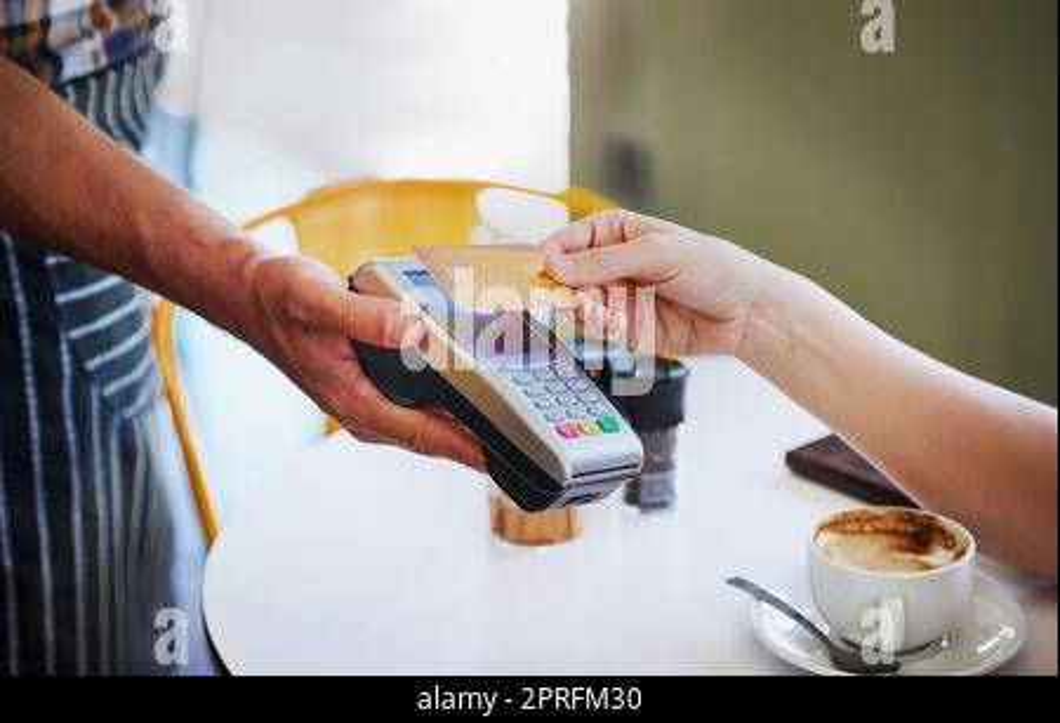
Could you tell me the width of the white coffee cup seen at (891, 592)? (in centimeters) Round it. 8 centimetres wide.
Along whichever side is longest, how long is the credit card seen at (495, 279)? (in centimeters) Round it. close to 9 centimetres
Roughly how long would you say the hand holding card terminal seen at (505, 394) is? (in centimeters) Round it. Around 17 centimetres, longest side.
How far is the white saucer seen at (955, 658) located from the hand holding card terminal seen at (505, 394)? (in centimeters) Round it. It's about 27 centimetres.
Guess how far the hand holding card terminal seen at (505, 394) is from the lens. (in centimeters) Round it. Approximately 106 centimetres.
